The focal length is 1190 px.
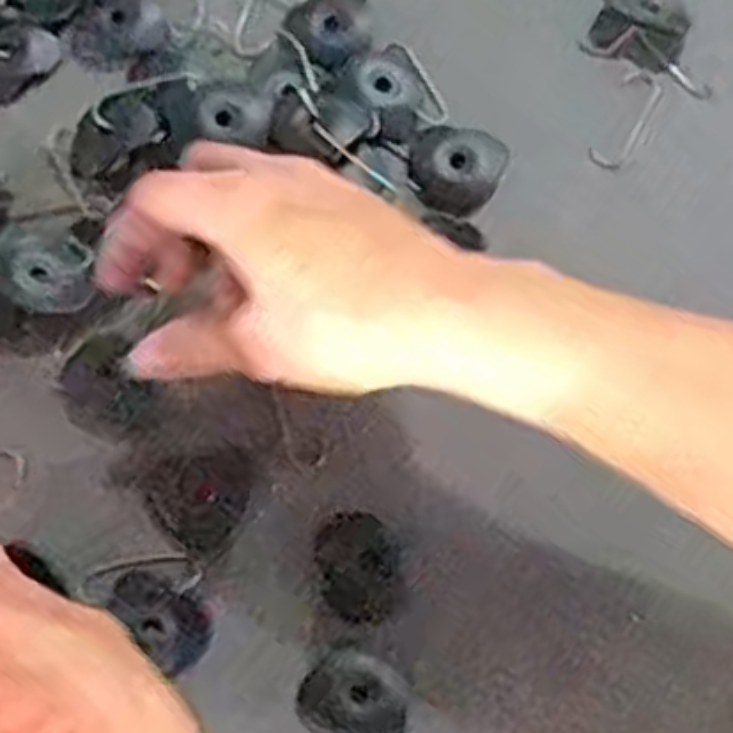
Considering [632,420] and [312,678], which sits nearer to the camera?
[632,420]

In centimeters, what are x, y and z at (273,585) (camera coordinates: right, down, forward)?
(-3.1, 7.4, 39.8)

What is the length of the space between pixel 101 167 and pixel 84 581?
0.522ft

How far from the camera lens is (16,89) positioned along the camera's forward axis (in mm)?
478

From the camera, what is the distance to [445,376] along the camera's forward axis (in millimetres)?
336

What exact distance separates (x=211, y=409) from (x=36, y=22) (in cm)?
17.9

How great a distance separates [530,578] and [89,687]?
15.5cm

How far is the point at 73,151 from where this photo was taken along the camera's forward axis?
1.531ft

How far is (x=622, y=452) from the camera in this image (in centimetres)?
33.0

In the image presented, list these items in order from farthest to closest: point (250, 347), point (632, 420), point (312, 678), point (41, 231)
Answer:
point (41, 231)
point (312, 678)
point (250, 347)
point (632, 420)

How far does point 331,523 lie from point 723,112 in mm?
225

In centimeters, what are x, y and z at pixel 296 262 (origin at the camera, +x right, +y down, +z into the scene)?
(-2.0, -2.9, 34.1)

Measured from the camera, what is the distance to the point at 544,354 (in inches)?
12.74

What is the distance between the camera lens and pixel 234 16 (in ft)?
1.596

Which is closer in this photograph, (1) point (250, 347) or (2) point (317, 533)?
(1) point (250, 347)

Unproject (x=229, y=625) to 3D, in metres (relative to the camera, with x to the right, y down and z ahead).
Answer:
(-0.046, 0.086, 0.393)

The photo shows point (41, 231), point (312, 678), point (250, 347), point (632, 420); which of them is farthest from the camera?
point (41, 231)

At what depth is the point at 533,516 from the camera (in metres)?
0.408

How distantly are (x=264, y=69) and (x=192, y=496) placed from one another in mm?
172

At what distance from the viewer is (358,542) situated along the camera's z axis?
40.5 centimetres

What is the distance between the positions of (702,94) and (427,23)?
11.2 centimetres

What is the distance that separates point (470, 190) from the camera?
453 mm

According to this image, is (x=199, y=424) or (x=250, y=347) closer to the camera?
(x=250, y=347)
